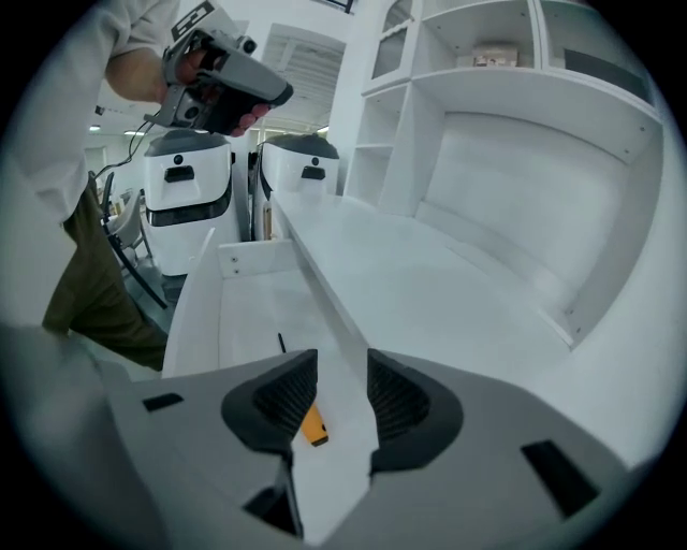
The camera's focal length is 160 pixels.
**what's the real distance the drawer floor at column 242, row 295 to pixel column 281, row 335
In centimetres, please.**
12.9

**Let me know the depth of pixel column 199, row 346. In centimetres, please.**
14.1

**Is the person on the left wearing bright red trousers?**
No, the trousers are a dark olive-brown colour.

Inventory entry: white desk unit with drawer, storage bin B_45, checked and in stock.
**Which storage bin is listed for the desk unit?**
The desk unit is listed under storage bin B_45.

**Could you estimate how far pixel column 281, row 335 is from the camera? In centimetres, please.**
25.0

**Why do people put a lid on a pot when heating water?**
The lid keeps heat and steam in, so the water boils faster.

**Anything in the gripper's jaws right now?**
No, the jaws are open and don't appear to be holding anything.

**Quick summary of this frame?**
A gripper is pointed at an open white drawer with an orange-handled tool in it, next to white shelving, while a person on the left holds up a grey device and two white machines stand behind.

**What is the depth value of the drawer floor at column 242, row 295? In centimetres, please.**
29.9

